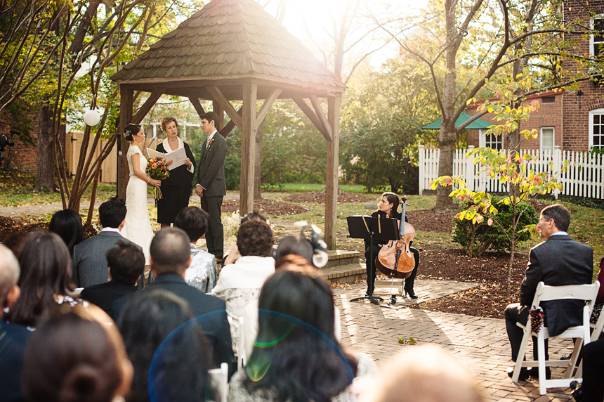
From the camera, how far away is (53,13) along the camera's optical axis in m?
12.2

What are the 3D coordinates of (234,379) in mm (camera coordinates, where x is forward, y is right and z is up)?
(2555, -284, -749)

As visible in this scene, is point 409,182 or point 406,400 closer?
point 406,400

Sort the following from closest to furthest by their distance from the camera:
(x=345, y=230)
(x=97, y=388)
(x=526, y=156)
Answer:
1. (x=97, y=388)
2. (x=526, y=156)
3. (x=345, y=230)

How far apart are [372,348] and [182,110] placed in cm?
2103

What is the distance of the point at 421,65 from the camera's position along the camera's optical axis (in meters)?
17.9

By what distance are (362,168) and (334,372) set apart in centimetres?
2654

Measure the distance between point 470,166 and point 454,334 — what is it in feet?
55.6

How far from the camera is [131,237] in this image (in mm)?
9242

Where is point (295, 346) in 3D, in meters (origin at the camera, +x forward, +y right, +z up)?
(2.30, -0.03, -0.55)

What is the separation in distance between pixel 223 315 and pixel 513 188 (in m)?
6.51

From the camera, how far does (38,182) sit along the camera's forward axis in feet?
69.9

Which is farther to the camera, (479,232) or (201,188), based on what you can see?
(479,232)

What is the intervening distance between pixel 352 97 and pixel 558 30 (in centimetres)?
2070

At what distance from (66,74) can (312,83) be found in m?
7.85

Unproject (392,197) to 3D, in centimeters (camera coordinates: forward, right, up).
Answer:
(889, 133, 5)

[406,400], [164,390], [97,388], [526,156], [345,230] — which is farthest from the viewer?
[345,230]

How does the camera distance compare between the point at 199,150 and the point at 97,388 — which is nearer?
the point at 97,388

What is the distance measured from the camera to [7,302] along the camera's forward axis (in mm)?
2965

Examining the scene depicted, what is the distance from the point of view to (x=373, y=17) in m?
16.6

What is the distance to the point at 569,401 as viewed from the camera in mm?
5062

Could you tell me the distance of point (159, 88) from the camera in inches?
389

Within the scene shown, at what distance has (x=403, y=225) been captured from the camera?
8555 mm
